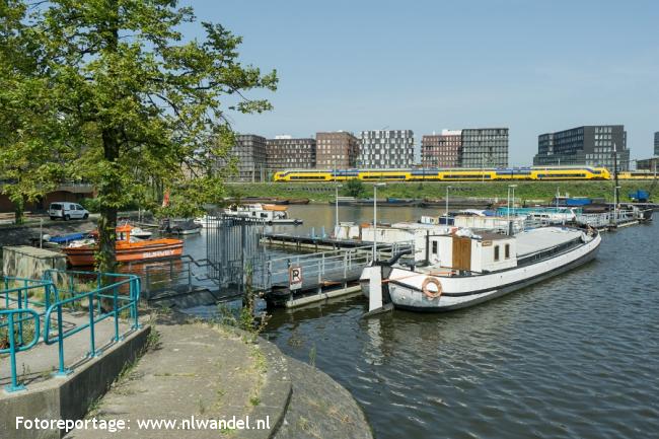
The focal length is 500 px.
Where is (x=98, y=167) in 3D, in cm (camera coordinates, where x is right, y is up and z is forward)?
(-560, 126, 1217)

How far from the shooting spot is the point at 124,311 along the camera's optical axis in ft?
45.7

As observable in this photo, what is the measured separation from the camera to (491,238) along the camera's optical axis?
2661 cm

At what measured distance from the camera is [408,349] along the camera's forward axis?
18.7 meters

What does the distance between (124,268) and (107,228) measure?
2408cm

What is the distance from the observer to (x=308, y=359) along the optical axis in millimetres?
17500

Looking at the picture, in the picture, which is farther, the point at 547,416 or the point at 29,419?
the point at 547,416

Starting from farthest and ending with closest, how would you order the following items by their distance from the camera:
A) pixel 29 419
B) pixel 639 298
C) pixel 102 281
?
pixel 639 298 > pixel 102 281 > pixel 29 419

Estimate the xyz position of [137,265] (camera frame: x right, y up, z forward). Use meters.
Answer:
(-14.08, -3.34, 36.72)

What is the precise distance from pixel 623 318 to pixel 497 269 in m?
6.38

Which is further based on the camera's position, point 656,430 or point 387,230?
point 387,230

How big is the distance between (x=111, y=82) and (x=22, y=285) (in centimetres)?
934

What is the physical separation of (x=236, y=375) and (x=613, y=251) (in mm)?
44146

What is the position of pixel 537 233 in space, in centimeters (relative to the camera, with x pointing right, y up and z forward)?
(1658, -113, 3988)

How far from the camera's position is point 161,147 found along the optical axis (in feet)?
44.3

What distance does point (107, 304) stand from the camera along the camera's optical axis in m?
16.3

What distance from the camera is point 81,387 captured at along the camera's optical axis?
26.7 feet

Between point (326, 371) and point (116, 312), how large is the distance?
821 cm

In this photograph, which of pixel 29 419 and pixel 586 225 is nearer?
pixel 29 419

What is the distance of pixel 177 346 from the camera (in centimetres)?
1198

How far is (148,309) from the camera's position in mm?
15477

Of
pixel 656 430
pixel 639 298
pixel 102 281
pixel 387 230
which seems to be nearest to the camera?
pixel 656 430

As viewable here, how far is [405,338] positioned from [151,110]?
12.7 metres
